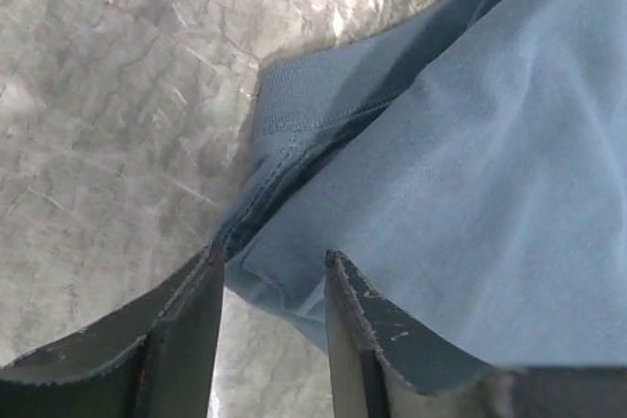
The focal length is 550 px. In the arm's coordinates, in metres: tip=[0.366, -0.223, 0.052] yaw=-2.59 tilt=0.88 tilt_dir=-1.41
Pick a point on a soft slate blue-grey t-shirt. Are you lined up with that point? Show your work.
Soft slate blue-grey t-shirt: at (521, 158)
Going straight down, the gripper lands at: (245, 246)
Error right in the image ~ 0.107 m
Error up in the image ~ 0.028 m
Image right, in the arm's axes = (cos(yaw), sin(yaw)) = (cos(-2.59), sin(-2.59)) = (-0.852, -0.524)
Image up, in the arm's axes = (-sin(yaw), cos(yaw)) = (0.524, -0.852)
Move = error right * image right + error up * image up = 0.107 * (-0.852, -0.524) + 0.028 * (0.524, -0.852) = (-0.076, -0.080) m
Goal = tip + move = (0.366, -0.223) + (-0.076, -0.080) = (0.290, -0.303) m
Length of the move = sqrt((-0.076)**2 + (-0.080)**2) = 0.110 m
Lined up (within 0.02 m)? 0.110 >= 0.02, so no
